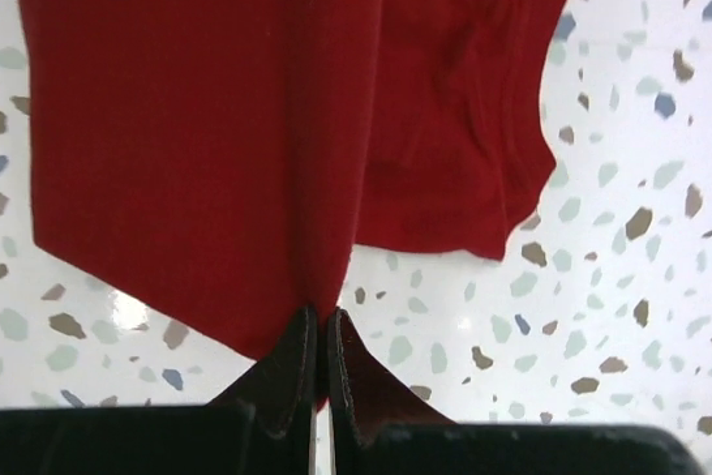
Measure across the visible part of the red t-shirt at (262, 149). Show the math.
Physical size ≈ 27.0 cm
Edge pixels: (33, 149), (548, 149)
Size in the image = 548 - 33 = 515 px
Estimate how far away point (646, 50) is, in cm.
28.9
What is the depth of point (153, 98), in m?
0.236
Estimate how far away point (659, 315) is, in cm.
33.9
